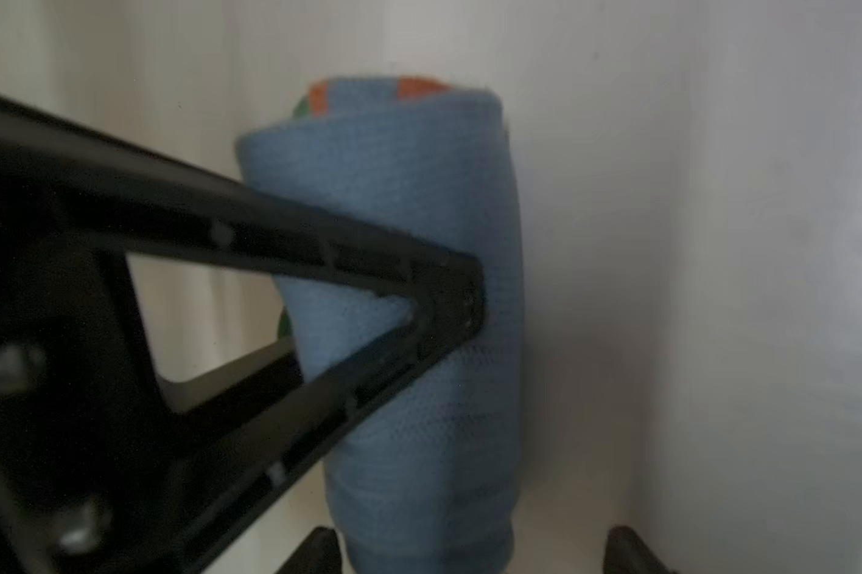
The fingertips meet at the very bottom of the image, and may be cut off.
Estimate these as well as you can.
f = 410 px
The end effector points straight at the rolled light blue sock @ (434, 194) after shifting 1cm to the left and 7cm up.
